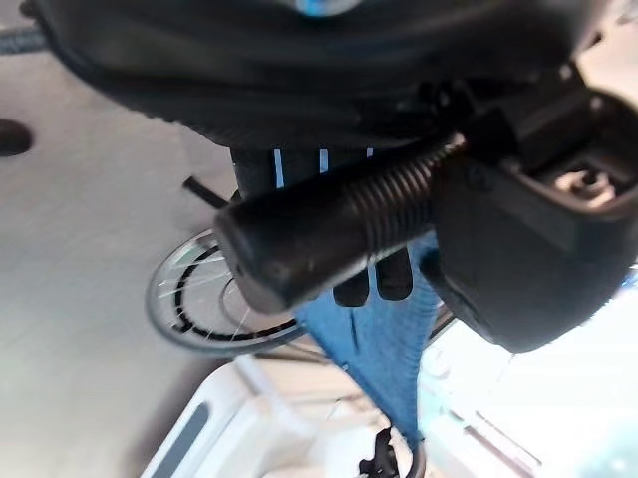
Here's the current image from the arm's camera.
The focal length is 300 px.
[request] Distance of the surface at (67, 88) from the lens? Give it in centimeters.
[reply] approximately 56.4 cm
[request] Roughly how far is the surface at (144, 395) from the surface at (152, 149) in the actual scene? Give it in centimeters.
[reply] approximately 80.8 cm
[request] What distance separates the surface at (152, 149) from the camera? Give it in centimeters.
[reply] approximately 70.2 cm
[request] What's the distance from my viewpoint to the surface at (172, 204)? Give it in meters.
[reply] approximately 0.790 m
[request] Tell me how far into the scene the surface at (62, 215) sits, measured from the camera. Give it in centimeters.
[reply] approximately 64.9 cm
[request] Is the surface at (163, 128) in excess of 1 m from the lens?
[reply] no
